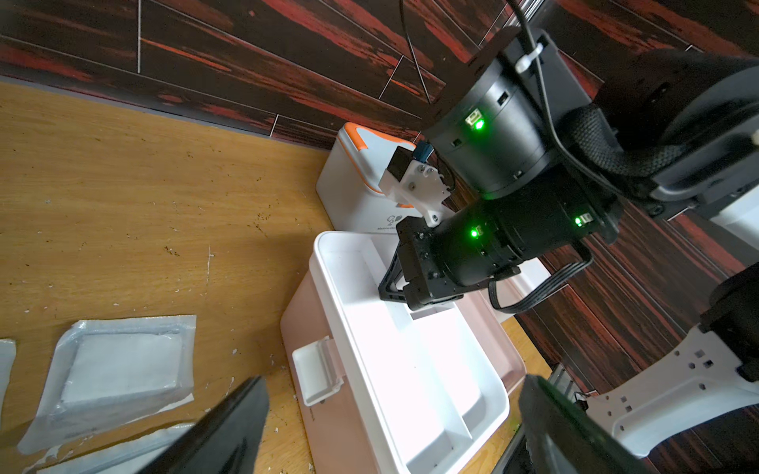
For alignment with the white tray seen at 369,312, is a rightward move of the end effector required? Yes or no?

no

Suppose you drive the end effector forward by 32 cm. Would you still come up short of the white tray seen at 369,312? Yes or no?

no

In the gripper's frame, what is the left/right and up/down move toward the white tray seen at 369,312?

left by 1.9 cm, then down by 9.5 cm

